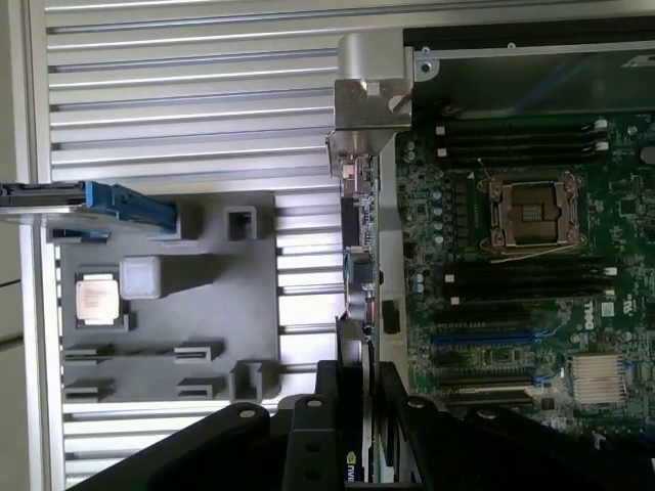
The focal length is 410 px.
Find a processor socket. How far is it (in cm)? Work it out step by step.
Pixel: (535, 210)
Opposite edges: (491, 215), (577, 210)
Span in the image = sqrt((577 - 491)^2 + (215 - 210)^2) = 86 px
True span ≈ 8.2 cm
Distance = focal length * true span / span in the image = 410 * 8.2 / 86 = 39.1 cm
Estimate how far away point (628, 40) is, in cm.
23.2
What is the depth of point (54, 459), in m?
0.410
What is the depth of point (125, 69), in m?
0.410
